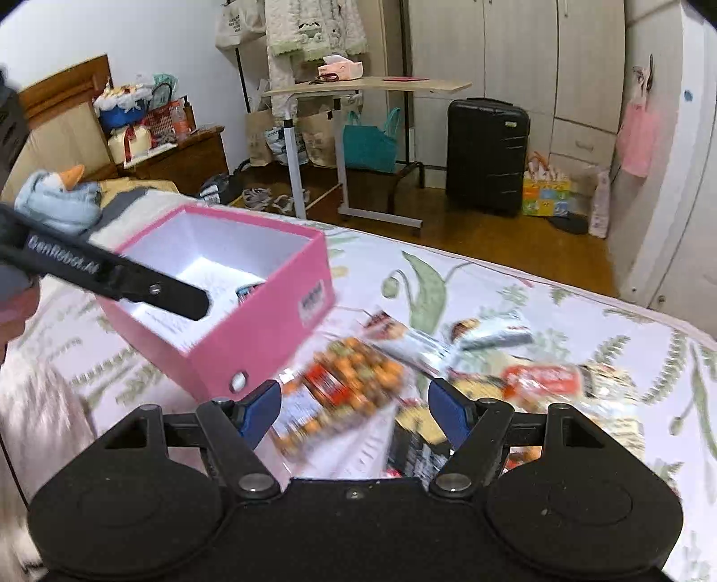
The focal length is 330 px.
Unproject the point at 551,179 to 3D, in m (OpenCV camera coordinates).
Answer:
(0.965, -0.640, 1.334)

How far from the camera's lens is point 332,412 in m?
0.292

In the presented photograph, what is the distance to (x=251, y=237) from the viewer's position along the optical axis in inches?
17.26

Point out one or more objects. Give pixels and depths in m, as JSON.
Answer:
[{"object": "pink box", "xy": [264, 331], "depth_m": 0.323}, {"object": "bedspread", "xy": [560, 304], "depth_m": 0.398}]

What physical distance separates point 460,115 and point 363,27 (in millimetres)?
712

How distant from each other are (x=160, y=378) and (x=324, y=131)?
142.4 cm

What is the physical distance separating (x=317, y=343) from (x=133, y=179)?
1153 mm

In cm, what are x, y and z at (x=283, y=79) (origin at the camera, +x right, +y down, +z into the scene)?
(-30.5, -100.6, 117.9)

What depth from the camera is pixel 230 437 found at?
7.2 centimetres

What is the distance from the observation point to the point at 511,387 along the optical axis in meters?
0.281

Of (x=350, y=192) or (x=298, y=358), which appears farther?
(x=350, y=192)

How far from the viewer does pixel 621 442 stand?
0.672 ft

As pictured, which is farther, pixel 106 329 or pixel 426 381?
pixel 106 329

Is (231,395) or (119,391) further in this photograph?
(119,391)

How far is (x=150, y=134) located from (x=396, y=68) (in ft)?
4.058

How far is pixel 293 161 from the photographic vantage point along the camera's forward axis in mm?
1032

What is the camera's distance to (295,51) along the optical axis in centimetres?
109.5

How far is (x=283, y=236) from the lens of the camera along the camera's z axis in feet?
1.328
